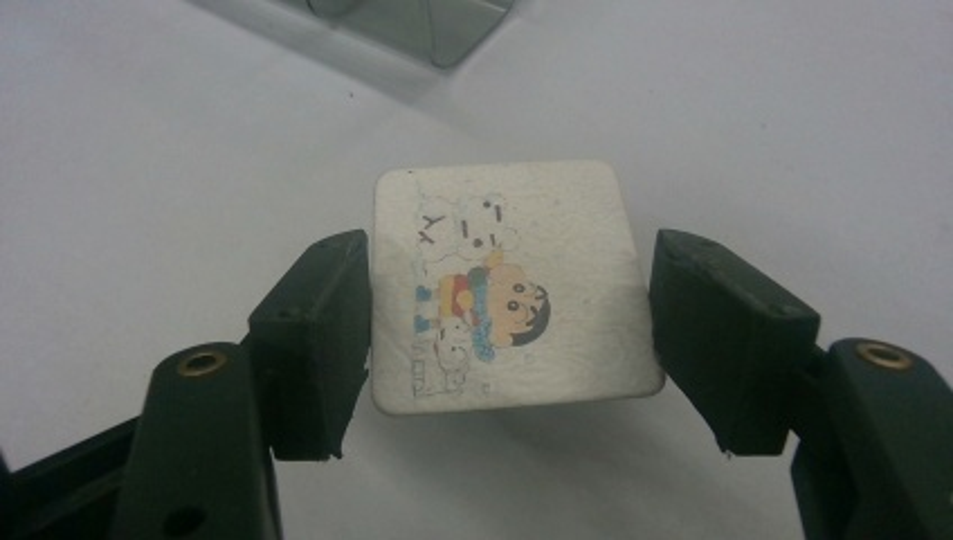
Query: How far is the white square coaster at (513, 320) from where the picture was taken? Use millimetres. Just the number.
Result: 89
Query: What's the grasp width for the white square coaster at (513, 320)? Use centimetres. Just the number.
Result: 5.0
